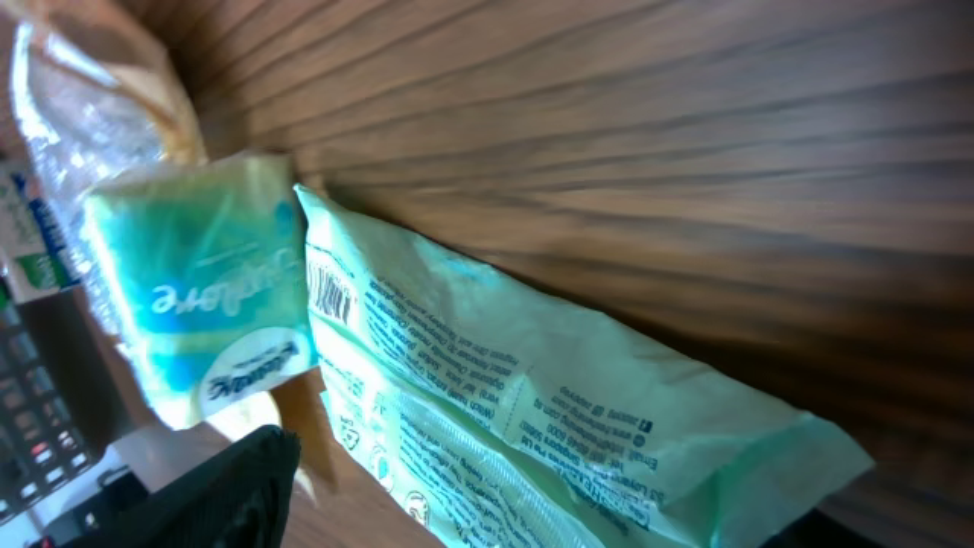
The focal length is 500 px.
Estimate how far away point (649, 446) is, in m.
0.080
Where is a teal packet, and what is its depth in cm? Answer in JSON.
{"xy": [194, 229], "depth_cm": 12.7}
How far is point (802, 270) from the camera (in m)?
0.071
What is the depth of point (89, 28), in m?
0.140
